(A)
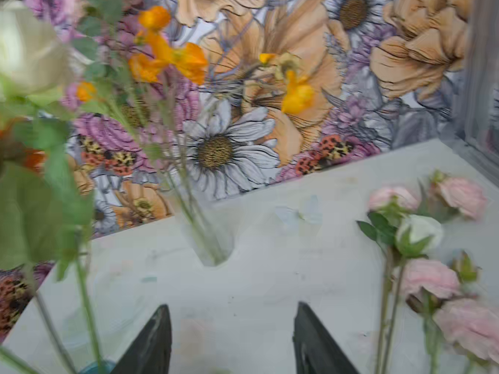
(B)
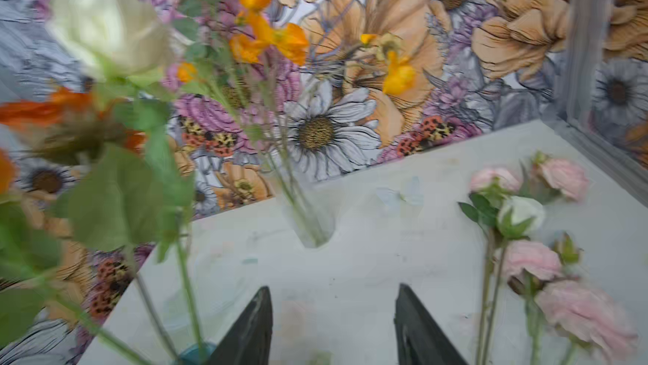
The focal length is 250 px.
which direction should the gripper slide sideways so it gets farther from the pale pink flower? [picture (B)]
left

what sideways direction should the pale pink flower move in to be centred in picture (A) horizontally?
left

